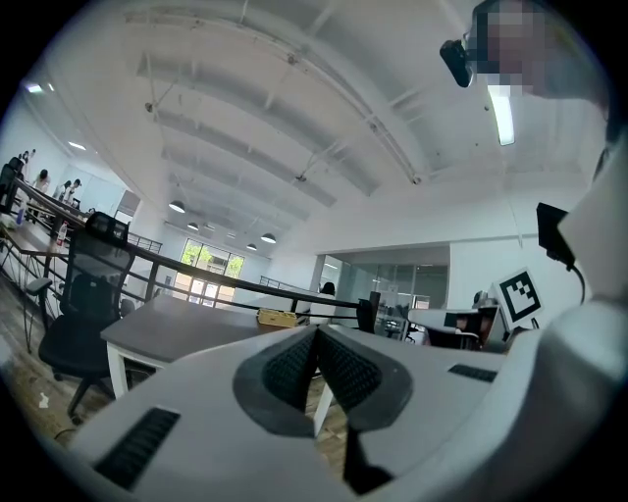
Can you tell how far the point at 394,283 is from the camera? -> 412 cm.
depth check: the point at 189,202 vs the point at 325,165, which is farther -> The point at 189,202.
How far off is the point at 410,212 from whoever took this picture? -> 241 cm.
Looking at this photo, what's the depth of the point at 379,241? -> 284 cm.
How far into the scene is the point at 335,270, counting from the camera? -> 539 cm.
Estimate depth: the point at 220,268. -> 596 cm.
